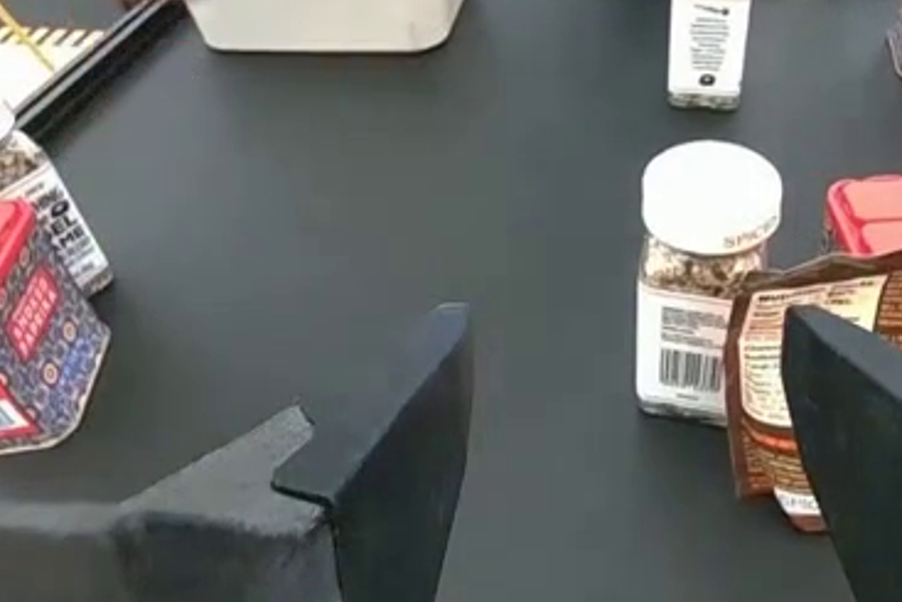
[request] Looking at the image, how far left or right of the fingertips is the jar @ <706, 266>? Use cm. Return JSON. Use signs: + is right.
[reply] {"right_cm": 3.9}
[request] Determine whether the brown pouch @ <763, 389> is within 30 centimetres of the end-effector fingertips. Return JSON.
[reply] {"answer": true}
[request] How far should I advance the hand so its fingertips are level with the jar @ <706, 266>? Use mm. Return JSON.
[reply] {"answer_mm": 140}
